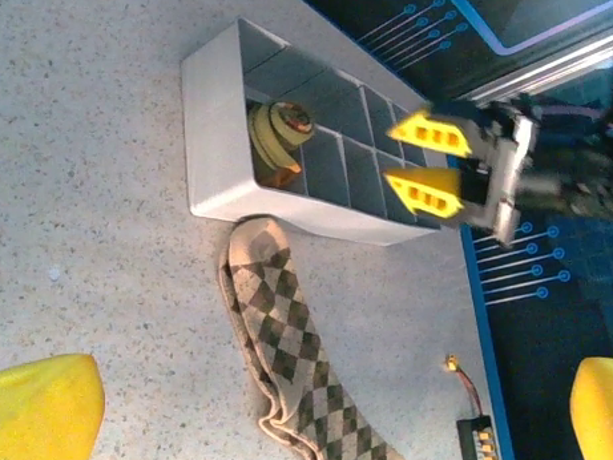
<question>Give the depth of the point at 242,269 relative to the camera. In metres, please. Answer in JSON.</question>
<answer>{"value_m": 0.436}</answer>
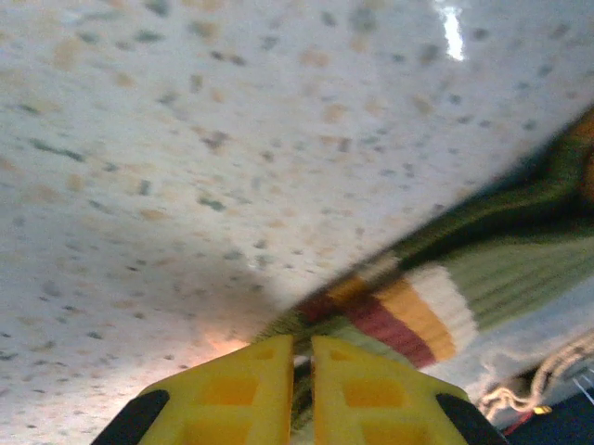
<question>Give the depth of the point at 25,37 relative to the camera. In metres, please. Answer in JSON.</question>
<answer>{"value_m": 0.040}</answer>
